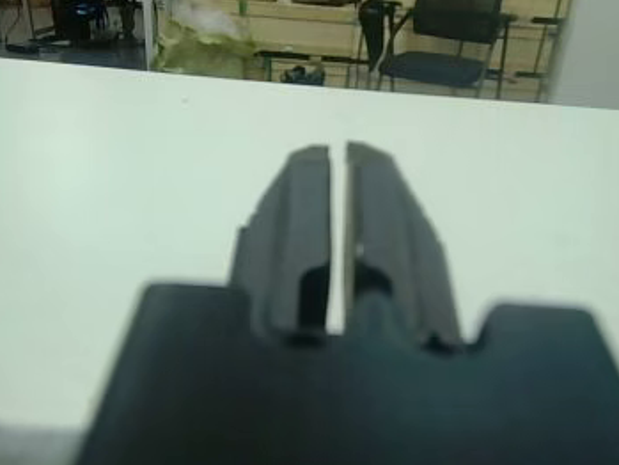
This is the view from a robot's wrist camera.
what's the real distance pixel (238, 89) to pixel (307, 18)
2.65 m
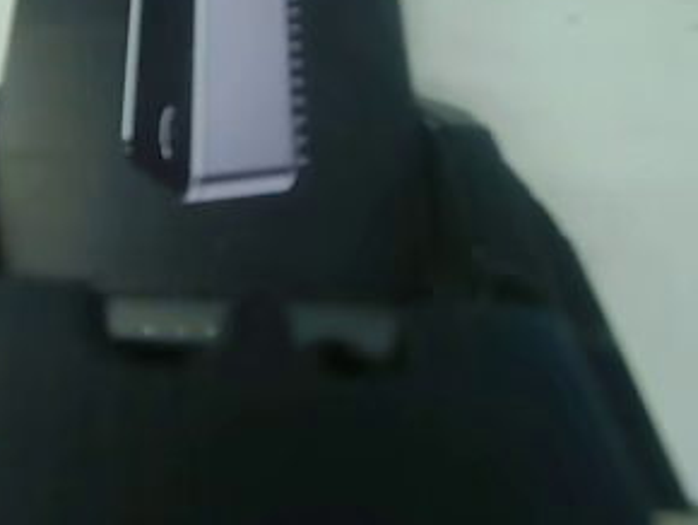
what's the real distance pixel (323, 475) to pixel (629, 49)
0.20 m
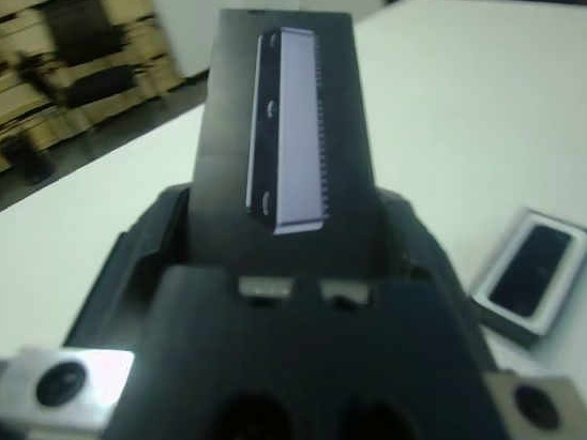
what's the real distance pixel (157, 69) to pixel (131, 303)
3.32 m
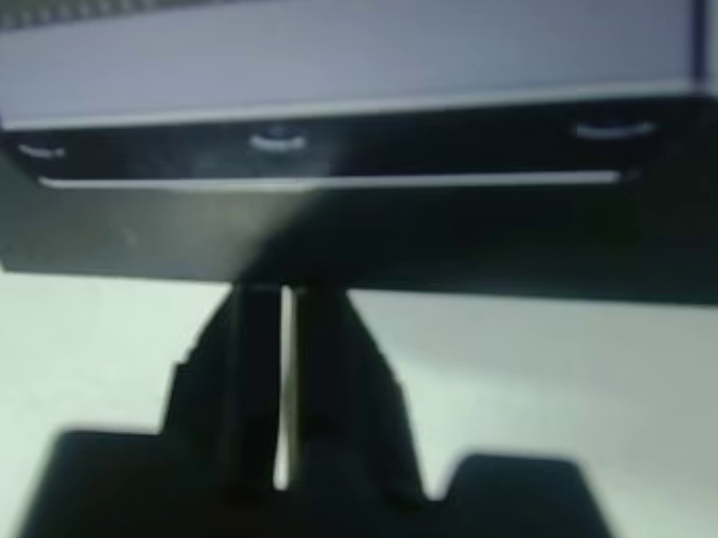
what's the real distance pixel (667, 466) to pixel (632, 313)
0.04 m
